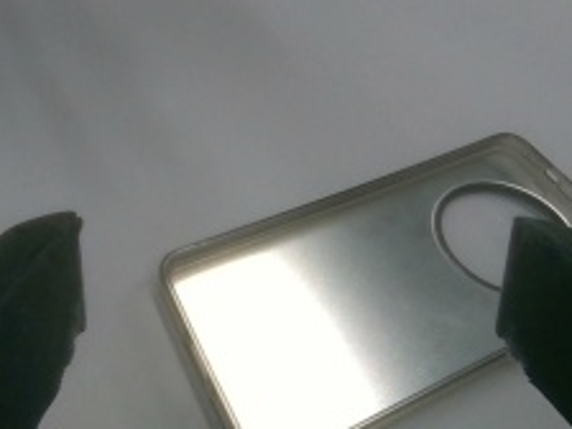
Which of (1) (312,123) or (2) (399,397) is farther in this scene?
(1) (312,123)

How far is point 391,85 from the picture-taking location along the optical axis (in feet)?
0.91

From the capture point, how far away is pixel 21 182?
206mm

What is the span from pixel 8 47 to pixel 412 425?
0.24 meters

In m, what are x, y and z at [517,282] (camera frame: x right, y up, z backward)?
(0.038, -0.011, -0.096)

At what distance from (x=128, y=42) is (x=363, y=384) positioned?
7.72 inches

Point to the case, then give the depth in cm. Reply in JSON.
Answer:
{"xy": [363, 292], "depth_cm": 19.8}

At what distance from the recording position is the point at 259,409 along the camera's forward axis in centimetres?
16.6

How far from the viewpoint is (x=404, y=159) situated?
0.24 m

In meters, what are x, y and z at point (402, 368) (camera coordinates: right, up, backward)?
(0.037, -0.049, -0.182)

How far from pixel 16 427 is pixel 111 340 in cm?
11.0

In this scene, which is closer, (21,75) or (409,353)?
(409,353)

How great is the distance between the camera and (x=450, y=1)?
0.34m

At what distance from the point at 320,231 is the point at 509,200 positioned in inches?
3.29

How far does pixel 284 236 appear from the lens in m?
0.21

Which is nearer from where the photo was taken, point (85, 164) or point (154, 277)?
point (154, 277)

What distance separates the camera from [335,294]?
0.20 meters

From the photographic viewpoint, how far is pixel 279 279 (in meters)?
0.20
